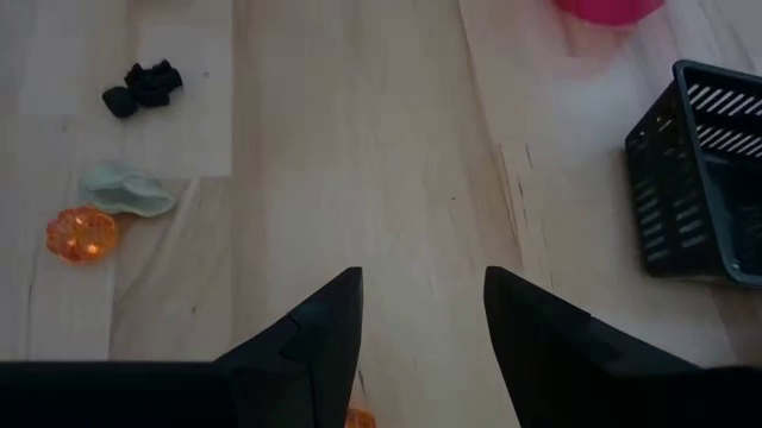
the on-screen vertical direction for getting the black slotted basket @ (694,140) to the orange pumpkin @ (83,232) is down
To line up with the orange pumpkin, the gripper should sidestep left.
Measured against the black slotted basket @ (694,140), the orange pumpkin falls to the left in the image.
